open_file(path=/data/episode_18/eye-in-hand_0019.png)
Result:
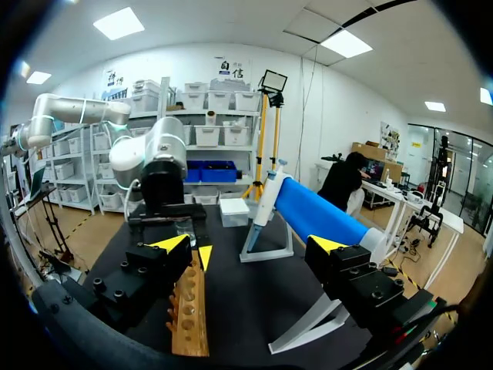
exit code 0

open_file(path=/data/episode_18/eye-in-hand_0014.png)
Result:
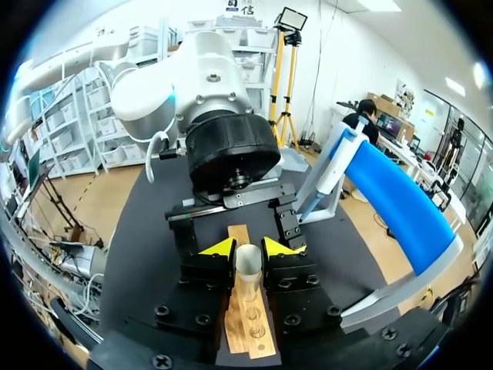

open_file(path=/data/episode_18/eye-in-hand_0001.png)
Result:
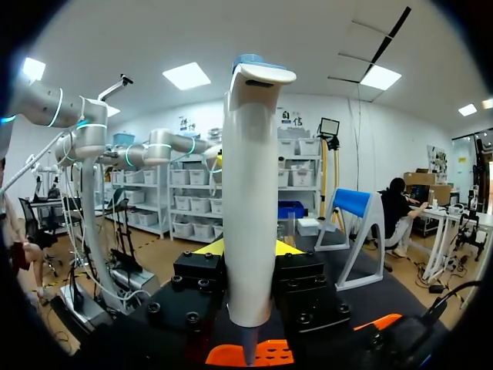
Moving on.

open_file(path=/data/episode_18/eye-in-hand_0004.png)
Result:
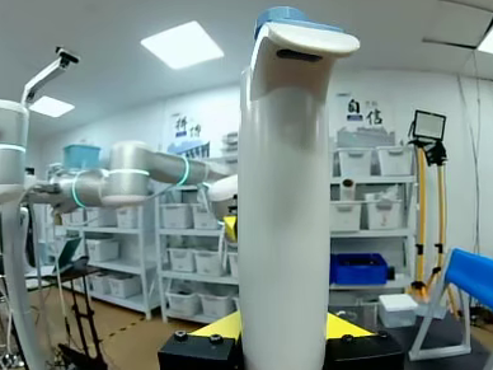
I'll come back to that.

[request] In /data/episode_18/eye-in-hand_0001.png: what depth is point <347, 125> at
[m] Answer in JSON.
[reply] {"answer_m": 2.46}
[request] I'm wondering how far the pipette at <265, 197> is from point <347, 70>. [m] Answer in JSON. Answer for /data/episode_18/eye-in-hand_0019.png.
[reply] {"answer_m": 3.42}
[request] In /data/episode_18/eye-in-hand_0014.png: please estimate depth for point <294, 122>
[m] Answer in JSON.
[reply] {"answer_m": 2.42}
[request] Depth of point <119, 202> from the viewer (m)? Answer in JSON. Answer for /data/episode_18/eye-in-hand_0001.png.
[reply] {"answer_m": 1.37}
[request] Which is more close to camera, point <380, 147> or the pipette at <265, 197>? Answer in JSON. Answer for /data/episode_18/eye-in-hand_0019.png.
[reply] {"answer": "pipette at <265, 197>"}
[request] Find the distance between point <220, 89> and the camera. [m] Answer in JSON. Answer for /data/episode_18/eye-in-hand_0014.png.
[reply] {"answer_m": 0.15}
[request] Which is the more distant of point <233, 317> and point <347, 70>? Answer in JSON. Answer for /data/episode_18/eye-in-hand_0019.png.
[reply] {"answer": "point <347, 70>"}
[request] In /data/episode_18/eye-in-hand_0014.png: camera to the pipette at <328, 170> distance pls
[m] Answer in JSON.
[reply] {"answer_m": 0.25}
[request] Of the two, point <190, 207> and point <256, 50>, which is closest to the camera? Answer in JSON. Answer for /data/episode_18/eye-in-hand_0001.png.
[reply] {"answer": "point <256, 50>"}
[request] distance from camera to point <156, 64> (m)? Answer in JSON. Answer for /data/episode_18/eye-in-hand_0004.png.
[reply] {"answer_m": 2.56}
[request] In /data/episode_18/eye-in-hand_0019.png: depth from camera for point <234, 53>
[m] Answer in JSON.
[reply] {"answer_m": 1.95}
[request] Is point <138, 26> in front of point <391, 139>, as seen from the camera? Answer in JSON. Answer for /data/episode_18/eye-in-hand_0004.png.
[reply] {"answer": true}
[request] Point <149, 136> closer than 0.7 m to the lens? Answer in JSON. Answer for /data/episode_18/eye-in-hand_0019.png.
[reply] {"answer": true}
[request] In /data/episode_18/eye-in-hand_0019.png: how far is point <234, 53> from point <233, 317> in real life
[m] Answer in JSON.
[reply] {"answer_m": 2.82}
